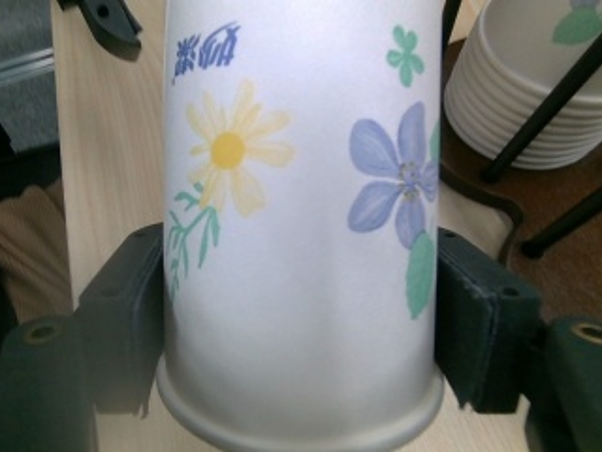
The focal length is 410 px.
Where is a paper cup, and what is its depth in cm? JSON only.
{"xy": [298, 371], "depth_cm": 5.5}
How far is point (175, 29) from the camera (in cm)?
6.3
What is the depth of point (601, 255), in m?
0.167
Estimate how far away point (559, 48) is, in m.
0.138
